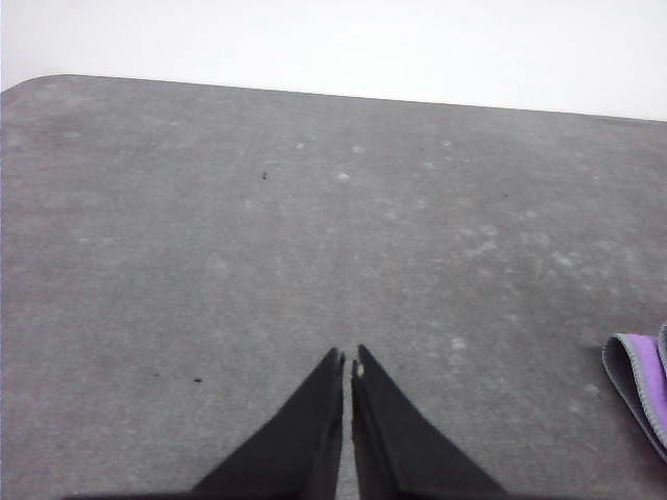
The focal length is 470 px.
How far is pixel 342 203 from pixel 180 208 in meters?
0.138

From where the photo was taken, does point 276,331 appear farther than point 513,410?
Yes

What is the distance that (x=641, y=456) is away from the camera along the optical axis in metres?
0.236

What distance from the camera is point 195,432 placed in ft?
0.739

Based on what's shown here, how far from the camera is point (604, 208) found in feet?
1.525

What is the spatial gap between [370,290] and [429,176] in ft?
0.687

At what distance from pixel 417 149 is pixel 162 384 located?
1.320ft

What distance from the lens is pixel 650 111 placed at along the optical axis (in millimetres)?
720

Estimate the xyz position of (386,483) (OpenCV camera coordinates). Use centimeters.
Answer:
(0.6, 3.5, 7.1)

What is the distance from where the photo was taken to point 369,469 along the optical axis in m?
0.086

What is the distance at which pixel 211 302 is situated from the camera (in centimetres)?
30.2

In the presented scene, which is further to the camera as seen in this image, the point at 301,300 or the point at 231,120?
the point at 231,120

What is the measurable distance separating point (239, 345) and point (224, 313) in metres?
0.030

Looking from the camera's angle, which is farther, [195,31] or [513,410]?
[195,31]

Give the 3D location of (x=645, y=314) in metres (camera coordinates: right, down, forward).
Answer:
(0.209, 0.045, 0.333)

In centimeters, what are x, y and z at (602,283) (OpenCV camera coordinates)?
(19.4, 2.6, 36.0)

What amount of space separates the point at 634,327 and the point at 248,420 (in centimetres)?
25.8

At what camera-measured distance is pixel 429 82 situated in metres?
0.688

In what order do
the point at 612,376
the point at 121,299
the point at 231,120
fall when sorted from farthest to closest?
the point at 231,120, the point at 121,299, the point at 612,376

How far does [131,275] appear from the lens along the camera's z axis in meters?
0.317

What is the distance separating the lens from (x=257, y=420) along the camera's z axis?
234mm

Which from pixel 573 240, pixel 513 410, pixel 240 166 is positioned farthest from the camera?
pixel 240 166

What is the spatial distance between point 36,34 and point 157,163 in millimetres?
359
